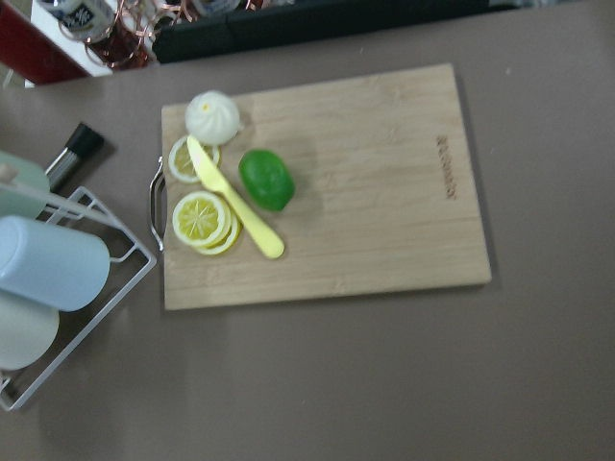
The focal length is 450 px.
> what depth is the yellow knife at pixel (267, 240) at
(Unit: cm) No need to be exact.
around 45 cm
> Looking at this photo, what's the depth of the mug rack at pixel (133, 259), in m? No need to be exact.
around 0.50 m
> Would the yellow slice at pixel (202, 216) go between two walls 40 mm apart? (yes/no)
no
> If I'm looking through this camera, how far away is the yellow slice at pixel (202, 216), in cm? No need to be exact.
around 46 cm
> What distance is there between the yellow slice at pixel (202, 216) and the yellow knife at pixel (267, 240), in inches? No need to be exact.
around 3 in
